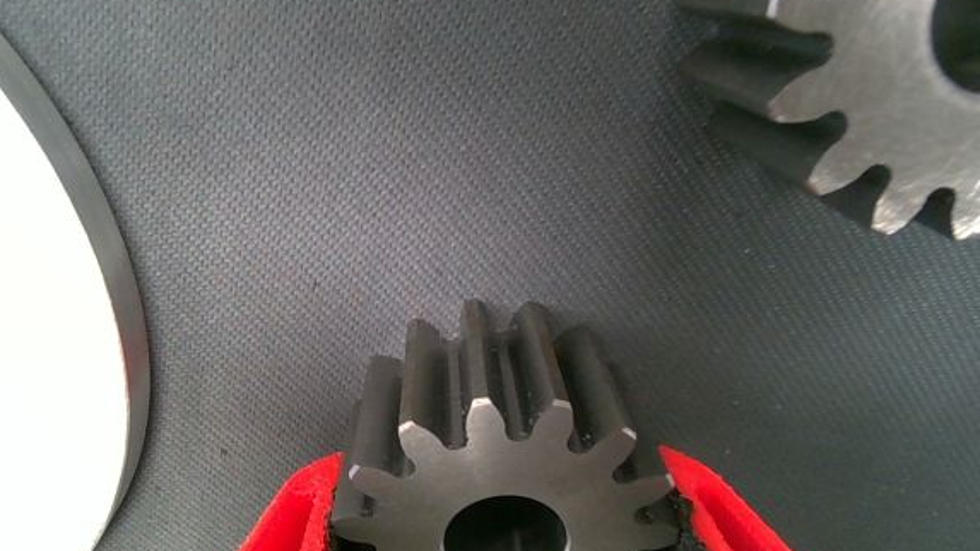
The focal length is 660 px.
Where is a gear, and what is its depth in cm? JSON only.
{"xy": [519, 515], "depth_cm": 9.2}
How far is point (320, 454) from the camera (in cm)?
10.1
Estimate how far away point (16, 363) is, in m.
0.086
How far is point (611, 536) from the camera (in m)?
0.081
